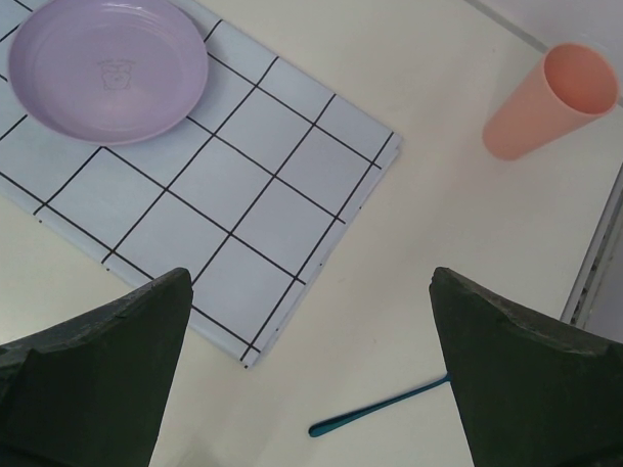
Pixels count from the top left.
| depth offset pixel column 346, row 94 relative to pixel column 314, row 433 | 10.9 cm. |
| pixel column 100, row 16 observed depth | 45.1 cm. |
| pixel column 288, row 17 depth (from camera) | 50.7 cm. |
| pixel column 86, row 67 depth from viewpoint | 43.8 cm. |
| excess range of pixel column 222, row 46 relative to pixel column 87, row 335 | 39.2 cm. |
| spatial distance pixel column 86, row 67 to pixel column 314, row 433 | 45.5 cm. |
